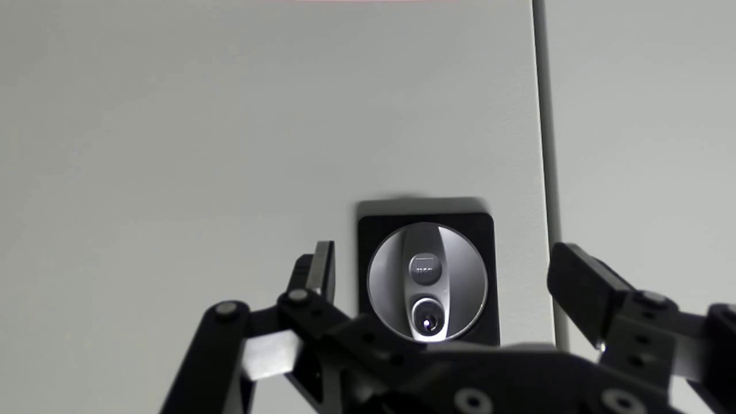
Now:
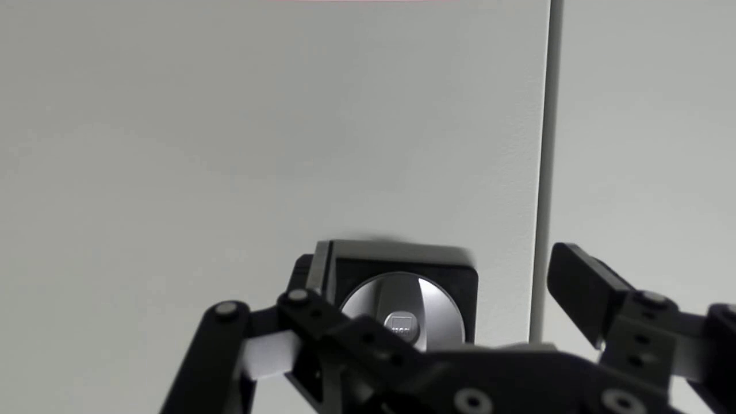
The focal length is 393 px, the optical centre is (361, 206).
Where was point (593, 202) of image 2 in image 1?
[598, 145]
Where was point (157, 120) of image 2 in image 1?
[217, 119]
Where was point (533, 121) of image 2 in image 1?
[529, 80]
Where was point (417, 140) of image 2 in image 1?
[426, 109]
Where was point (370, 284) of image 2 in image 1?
[395, 235]
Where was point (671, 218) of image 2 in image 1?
[682, 152]
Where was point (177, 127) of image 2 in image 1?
[232, 123]
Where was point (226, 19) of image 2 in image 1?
[266, 36]
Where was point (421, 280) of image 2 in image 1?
[440, 228]
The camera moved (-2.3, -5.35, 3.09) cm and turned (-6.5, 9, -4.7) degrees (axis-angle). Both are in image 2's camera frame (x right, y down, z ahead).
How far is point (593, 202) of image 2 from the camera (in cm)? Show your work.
Same point in image 1: (598, 145)
Lens distortion: small
Corrected for the turn = (598, 145) rotated by (6.5, -9, 4.7) degrees = (530, 121)
Shift in y = 121 - 202 = -81 px
Pixels from centre = 121 - 206 = -85 px
Depth = (focal length × move down - pixels from centre × move ahead) / shift = (393 × (-5.35) - (-85) × 3.09) / (-81) = (-2102.55 - (-262.65)) / (-81) = -1839.9 / (-81) = 22.7 cm
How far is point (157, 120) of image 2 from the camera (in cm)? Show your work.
Same point in image 1: (217, 119)
Lens distortion: small
Corrected for the turn = (217, 119) rotated by (6.5, -9, 4.7) degrees = (146, 47)
Shift in y = 47 - 120 = -73 px
Pixels from centre = 47 - 206 = -159 px
Depth = (focal length × move down - pixels from centre × move ahead) / shift = (393 × (-5.35) - (-159) × 3.09) / (-73) = (-2102.55 - (-491.31)) / (-73) = -1611.24 / (-73) = 22.1 cm
